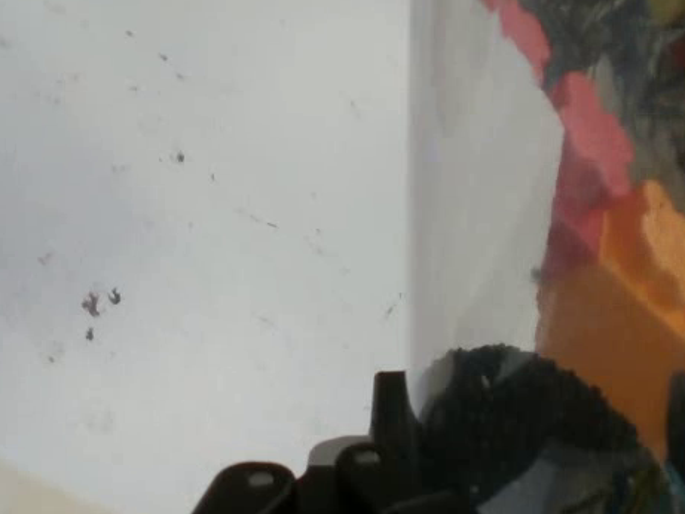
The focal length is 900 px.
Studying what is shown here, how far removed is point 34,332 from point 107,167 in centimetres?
8.4

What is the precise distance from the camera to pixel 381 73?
1.812 feet

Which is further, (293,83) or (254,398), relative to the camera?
(293,83)

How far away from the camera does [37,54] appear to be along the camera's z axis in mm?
373

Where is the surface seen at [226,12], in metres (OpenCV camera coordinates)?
(-0.060, -0.128, 0.474)

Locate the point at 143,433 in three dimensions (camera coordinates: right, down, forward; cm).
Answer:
(-7.1, 6.3, 32.3)

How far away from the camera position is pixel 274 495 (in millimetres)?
128

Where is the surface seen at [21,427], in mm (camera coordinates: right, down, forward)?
(-103, 55, 295)

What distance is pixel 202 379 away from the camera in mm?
352

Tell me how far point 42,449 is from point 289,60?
0.879 ft

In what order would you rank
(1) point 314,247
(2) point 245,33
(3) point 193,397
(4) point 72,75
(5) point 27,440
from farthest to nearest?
1. (2) point 245,33
2. (1) point 314,247
3. (4) point 72,75
4. (3) point 193,397
5. (5) point 27,440

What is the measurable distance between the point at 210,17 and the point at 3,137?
155 millimetres

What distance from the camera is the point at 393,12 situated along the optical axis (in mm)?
600

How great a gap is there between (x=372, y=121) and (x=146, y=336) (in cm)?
22.8

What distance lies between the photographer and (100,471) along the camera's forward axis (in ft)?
1.002

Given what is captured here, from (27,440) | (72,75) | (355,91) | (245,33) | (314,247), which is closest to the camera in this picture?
(27,440)

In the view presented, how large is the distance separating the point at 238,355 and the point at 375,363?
80mm

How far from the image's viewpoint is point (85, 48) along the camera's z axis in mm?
392

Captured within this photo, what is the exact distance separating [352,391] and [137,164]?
137 millimetres

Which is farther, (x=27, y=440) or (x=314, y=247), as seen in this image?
(x=314, y=247)

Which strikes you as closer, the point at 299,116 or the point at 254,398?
the point at 254,398

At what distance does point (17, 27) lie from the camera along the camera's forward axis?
373 mm

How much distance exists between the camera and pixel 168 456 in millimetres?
326
